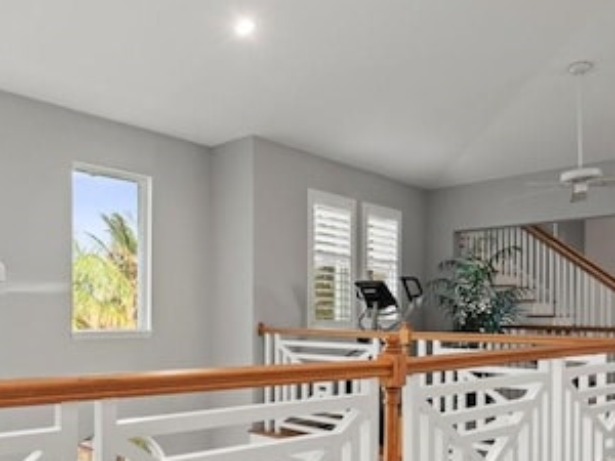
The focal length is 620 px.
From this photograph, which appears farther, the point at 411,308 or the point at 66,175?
the point at 411,308

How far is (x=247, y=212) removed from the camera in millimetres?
5828

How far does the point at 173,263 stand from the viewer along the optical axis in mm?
5616

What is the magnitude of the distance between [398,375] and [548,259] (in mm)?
7115

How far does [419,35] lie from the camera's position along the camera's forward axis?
5094mm

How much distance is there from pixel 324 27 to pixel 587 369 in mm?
2824

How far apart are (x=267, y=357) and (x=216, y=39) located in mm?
2752

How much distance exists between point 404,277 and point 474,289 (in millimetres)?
770

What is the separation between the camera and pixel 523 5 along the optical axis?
504 cm

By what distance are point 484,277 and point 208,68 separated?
4264mm

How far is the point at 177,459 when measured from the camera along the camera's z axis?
1.52 m

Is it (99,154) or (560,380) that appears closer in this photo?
(560,380)

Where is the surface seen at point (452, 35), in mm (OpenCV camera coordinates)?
(1002, -1418, 5194)

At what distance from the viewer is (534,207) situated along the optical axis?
7717 mm

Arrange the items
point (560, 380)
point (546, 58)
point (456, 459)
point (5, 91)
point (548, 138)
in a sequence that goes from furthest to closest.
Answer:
point (548, 138)
point (546, 58)
point (5, 91)
point (560, 380)
point (456, 459)

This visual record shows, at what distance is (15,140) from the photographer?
447 cm

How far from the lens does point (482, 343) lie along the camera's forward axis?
17.0 feet

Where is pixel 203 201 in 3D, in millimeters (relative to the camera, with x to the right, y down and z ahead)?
(-1034, -268, 6016)

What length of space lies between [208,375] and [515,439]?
1.76 metres

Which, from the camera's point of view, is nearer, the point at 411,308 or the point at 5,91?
the point at 5,91

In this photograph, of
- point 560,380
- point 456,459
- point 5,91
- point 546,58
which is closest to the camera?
point 456,459

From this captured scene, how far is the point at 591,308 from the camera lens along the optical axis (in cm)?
838

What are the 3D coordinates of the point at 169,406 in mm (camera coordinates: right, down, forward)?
(-1211, 1541, 5161)
